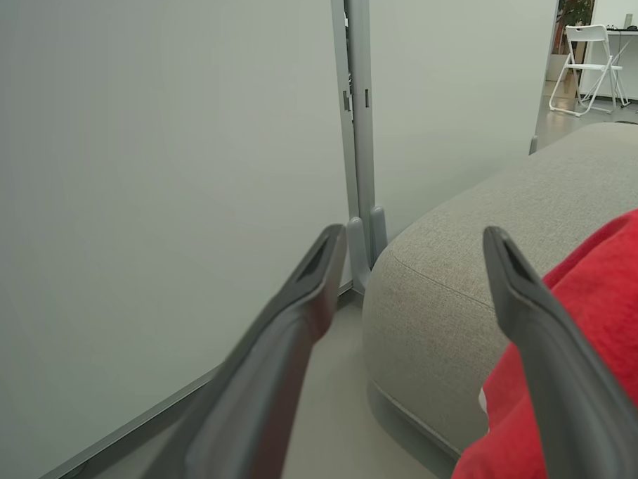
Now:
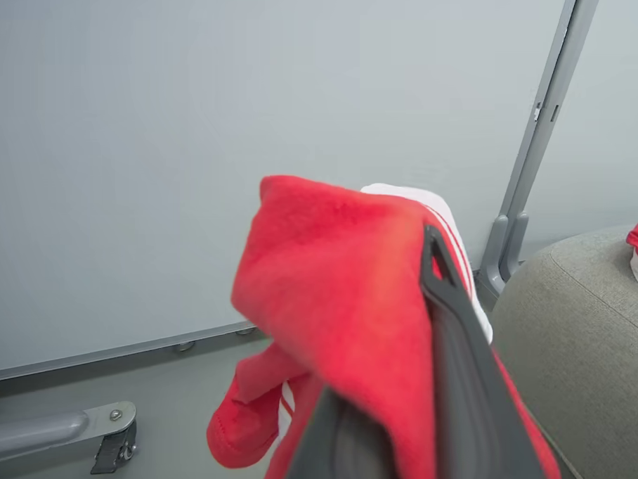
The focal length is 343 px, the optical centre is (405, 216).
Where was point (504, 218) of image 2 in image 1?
[357, 219]
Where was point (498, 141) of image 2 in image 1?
[315, 143]
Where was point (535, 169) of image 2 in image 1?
[370, 160]
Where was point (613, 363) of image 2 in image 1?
[473, 352]
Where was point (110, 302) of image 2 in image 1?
out of view
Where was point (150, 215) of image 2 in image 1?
out of view
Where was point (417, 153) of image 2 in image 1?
[214, 184]
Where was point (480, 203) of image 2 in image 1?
[323, 213]
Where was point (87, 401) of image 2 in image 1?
out of view
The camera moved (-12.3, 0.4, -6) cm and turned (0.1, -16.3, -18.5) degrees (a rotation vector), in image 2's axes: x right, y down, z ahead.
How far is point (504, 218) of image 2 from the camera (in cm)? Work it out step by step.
In image 1: (357, 219)
Lens distortion: small
Corrected for the turn = (357, 219) rotated by (-0.1, 16.3, 18.5) degrees = (455, 220)
Parallax in x = 455 − 504 = -49 px
Pixels from centre = 455 − 405 = 50 px
Depth = (focal length × move right − pixels from centre × move ahead) / parallax = (343 × (-12.3) − 50 × (-6)) / (-49) = (-4218.9 − (-300)) / (-49) = -3918.9 / (-49) = 80.0 cm
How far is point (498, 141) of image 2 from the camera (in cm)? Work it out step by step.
In image 1: (315, 143)
Lens distortion: small
Corrected for the turn = (315, 143) rotated by (-0.1, 16.3, 18.5) degrees = (440, 137)
Parallax in x = 440 − 498 = -58 px
Pixels from centre = 440 − 405 = 35 px
Depth = (focal length × move right − pixels from centre × move ahead) / parallax = (343 × (-12.3) − 35 × (-6)) / (-58) = (-4218.9 − (-210)) / (-58) = -4008.9 / (-58) = 69.1 cm
